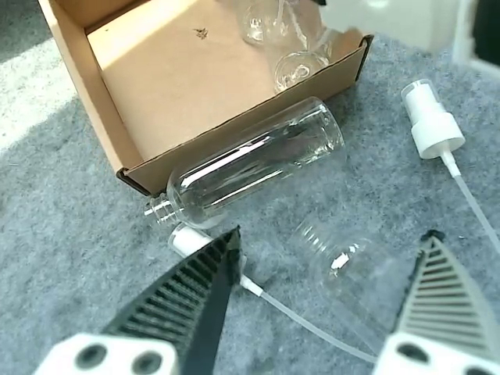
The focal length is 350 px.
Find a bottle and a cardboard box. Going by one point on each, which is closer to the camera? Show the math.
Bottle: at (301, 134), depth ~ 18.9 cm
Cardboard box: at (170, 83), depth ~ 24.0 cm
Comparison: 18.9 < 24.0
Closer to the camera: bottle
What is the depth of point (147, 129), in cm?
23.2
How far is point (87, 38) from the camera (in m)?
0.260
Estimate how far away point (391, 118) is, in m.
0.212
